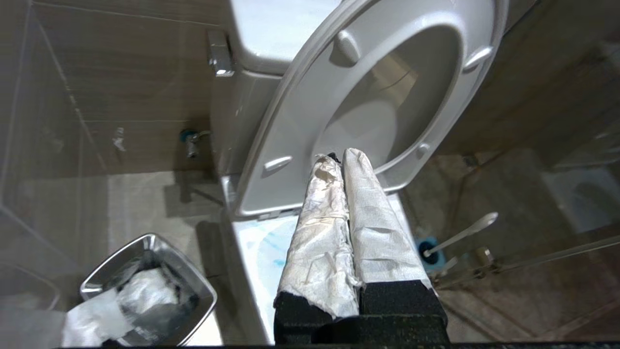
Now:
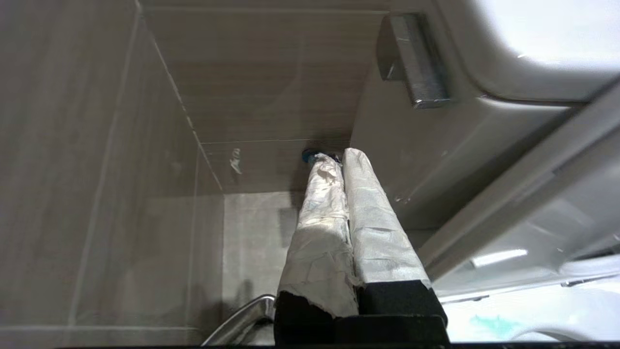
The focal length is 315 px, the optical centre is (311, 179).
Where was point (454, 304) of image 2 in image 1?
[277, 217]
